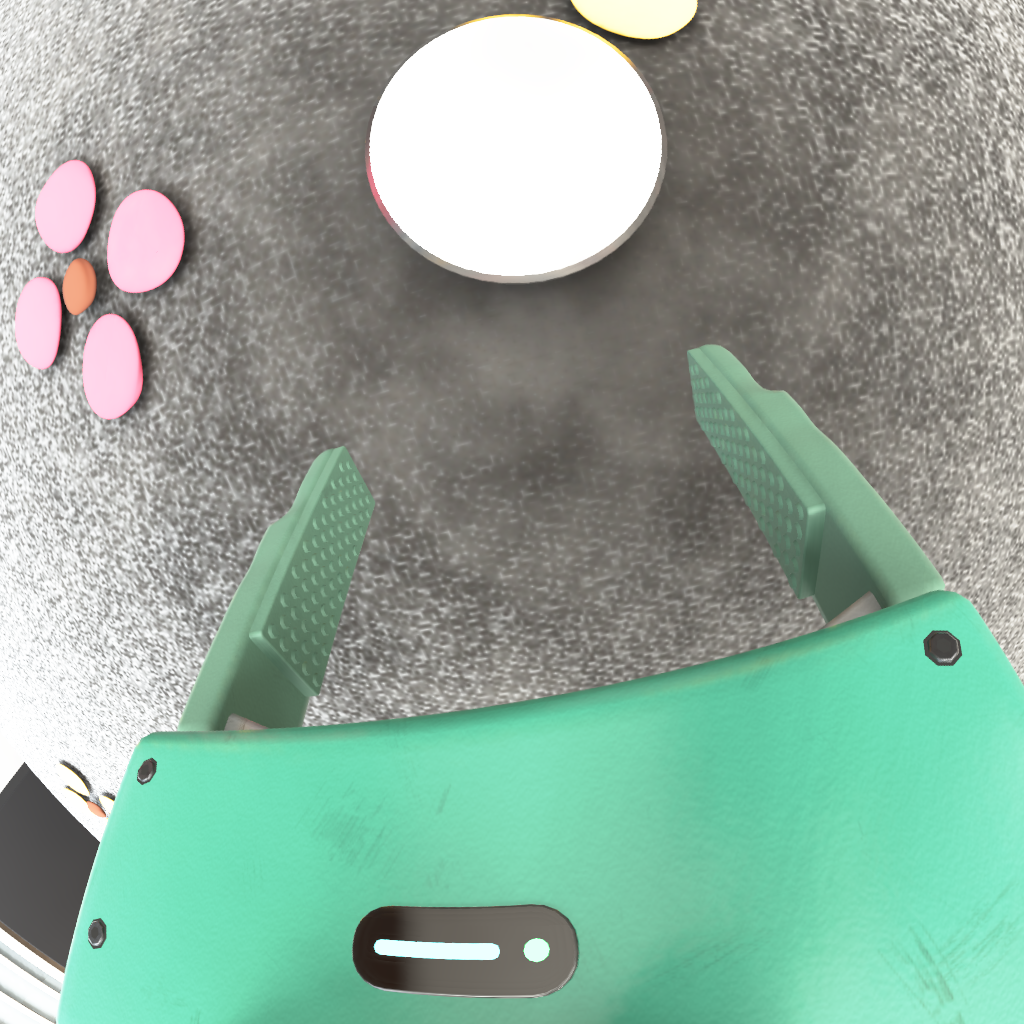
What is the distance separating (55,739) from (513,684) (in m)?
0.544

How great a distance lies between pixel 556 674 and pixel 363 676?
0.115m

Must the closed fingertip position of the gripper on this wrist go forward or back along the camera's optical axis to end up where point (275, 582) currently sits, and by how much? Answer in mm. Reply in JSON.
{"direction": "back", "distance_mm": 42}

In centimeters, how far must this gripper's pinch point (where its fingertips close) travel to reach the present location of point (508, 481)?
9.7

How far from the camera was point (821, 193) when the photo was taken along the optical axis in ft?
0.576

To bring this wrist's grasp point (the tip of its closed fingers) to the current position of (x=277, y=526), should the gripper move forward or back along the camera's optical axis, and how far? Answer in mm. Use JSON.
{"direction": "back", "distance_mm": 26}

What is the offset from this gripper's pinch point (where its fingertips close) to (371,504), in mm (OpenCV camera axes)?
(-44, 21, 10)

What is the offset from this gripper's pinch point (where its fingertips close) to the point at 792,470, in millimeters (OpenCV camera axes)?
(46, 16, -63)

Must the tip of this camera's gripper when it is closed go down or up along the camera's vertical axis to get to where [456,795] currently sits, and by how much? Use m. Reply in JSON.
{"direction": "down", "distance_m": 0.049}

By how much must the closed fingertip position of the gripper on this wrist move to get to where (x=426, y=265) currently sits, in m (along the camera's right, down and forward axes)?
(-0.038, -0.080, 0.059)

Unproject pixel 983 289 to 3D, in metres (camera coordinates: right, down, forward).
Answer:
(0.247, -0.117, 0.180)

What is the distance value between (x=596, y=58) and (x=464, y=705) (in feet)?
1.066

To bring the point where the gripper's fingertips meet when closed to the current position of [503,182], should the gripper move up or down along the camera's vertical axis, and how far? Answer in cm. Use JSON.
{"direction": "up", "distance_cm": 8.6}

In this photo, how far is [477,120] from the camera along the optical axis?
14.3 centimetres

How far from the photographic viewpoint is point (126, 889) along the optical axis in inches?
1.53

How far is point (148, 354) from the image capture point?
222 millimetres

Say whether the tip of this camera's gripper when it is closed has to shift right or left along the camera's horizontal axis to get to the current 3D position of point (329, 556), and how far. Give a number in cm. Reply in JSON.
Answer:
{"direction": "left", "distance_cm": 4.7}

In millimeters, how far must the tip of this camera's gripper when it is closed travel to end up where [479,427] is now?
90

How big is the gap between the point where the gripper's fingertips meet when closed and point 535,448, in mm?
90

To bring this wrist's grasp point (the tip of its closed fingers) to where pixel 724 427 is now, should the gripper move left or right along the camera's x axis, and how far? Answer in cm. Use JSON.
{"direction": "right", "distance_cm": 4.5}
